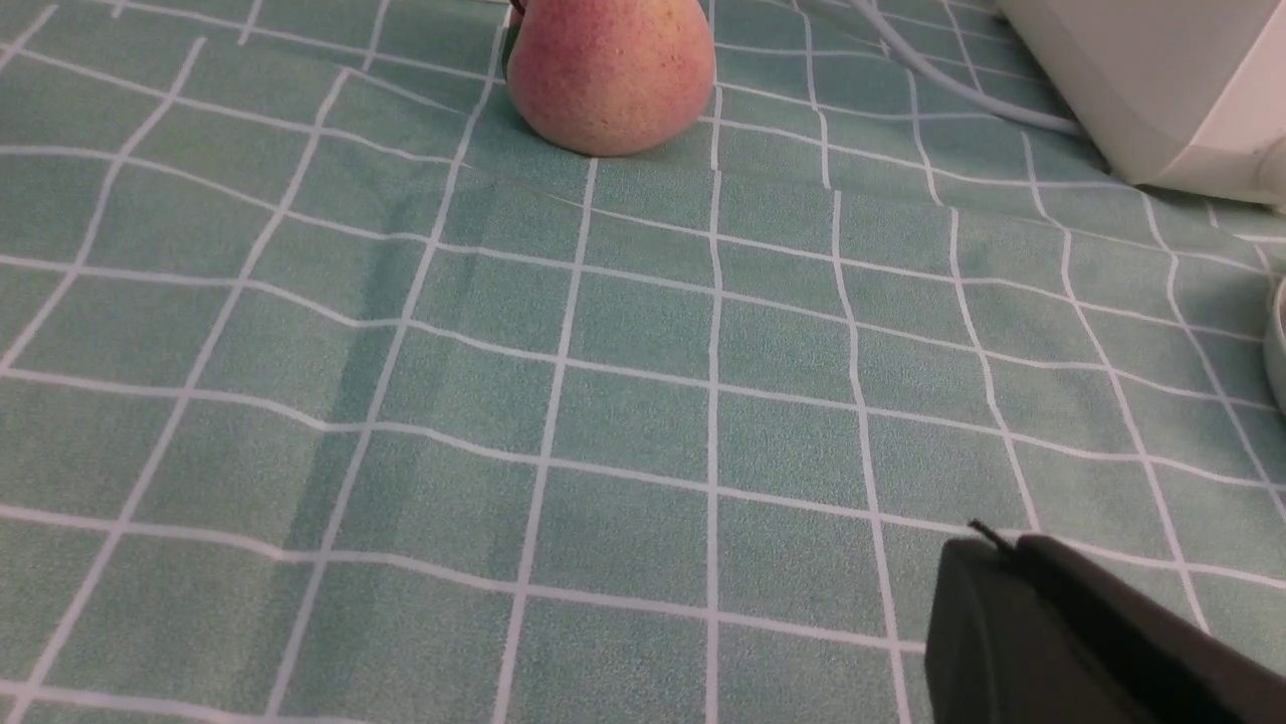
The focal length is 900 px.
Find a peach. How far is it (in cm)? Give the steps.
Position in the image: (610, 72)
Endpoints: (506, 78), (714, 78)
Span in pixels = 714 - 506 = 208 px
Real span ≈ 7.5 cm
Depth = focal length · real span / span in pixels = 900 · 7.5 / 208 = 32.5 cm
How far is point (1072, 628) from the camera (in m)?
0.09
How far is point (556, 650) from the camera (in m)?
0.20
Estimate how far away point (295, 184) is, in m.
0.29
